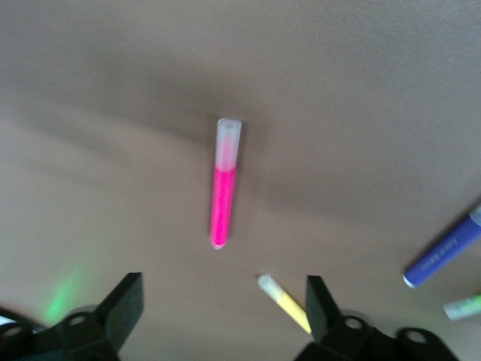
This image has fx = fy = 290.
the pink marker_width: 1.6 centimetres
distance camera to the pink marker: 19.6 centimetres
